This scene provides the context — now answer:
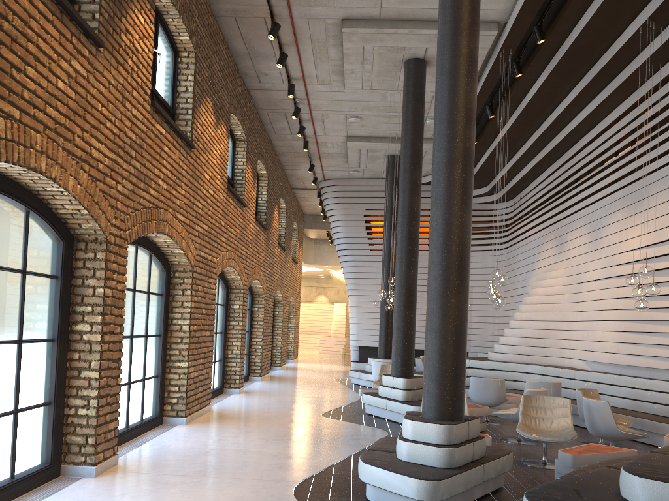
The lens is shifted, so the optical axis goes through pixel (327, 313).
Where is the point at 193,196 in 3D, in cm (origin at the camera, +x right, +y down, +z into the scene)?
(-188, -164, 808)

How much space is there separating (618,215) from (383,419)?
5082 mm

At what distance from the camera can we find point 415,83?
9537mm

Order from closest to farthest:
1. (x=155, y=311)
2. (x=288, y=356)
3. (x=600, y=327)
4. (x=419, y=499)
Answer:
(x=419, y=499) → (x=155, y=311) → (x=600, y=327) → (x=288, y=356)

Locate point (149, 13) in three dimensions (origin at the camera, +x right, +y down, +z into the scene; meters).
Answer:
(-1.90, -3.21, 6.16)

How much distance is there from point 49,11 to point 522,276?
12.6 metres

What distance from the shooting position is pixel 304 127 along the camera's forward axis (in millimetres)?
13094

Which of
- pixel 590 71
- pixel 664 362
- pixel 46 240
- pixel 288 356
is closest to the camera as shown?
pixel 46 240

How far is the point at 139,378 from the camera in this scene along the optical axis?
7352 millimetres

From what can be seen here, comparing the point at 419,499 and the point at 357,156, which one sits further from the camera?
the point at 357,156

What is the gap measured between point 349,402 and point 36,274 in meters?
7.49

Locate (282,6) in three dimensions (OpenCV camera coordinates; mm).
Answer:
(-661, -4487, 8418)

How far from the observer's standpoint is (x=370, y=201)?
59.1 ft

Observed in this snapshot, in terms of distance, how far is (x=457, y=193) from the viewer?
5.06 meters

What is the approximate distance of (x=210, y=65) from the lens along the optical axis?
866cm

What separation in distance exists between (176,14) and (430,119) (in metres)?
6.88

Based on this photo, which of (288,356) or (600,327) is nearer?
(600,327)

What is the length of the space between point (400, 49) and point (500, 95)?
2.80 metres

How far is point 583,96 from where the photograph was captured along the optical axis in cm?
977

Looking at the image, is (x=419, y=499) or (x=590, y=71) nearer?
(x=419, y=499)

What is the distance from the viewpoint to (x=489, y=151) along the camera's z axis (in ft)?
45.0

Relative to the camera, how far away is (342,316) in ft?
110

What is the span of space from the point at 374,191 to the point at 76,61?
1384 cm
